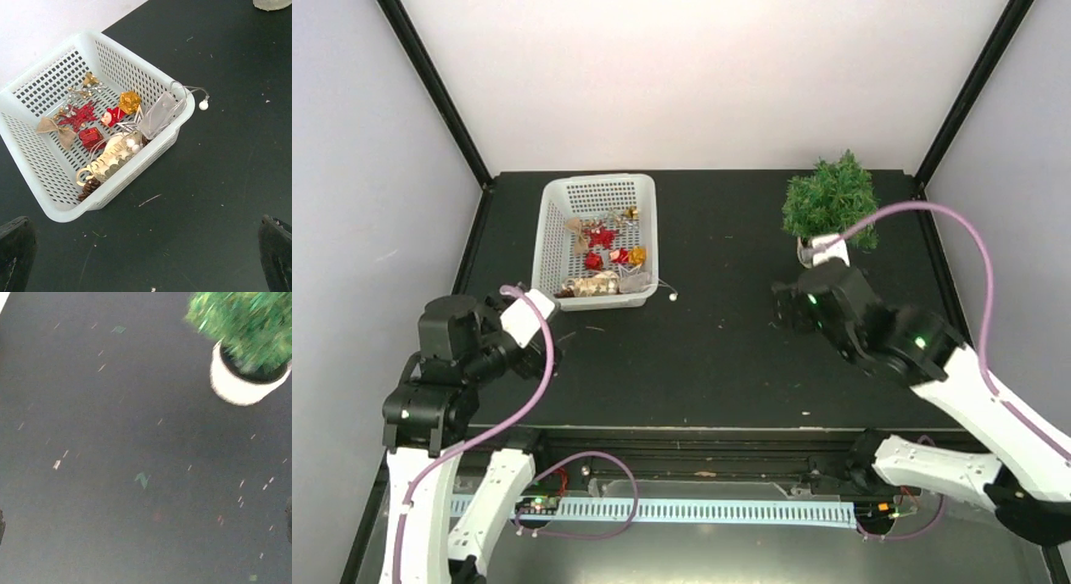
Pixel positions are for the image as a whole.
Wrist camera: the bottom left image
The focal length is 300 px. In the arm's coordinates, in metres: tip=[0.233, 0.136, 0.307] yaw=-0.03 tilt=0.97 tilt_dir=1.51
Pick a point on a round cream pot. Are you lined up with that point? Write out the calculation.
Round cream pot: at (243, 385)
Going straight down, the gripper lands at: (132, 554)
Error right in the picture ~ 0.143 m
Error up in the picture ~ 0.197 m
Picture right, in the arm's axes = (cos(yaw), sin(yaw)) = (cos(-0.03), sin(-0.03)) = (1.000, -0.030)
Picture up, in the arm's axes = (-sin(yaw), cos(yaw)) = (0.030, 1.000)
Move = error right * picture right + error up * picture up = 0.143 * (1.000, -0.030) + 0.197 * (0.030, 1.000) = (0.149, 0.193) m
New position = tip + move = (0.233, 0.136) + (0.149, 0.193) = (0.382, 0.329) m
Distance to move = sqrt(0.149**2 + 0.193**2) = 0.244 m
Lined up (within 0.02 m)? 0.244 >= 0.02, so no
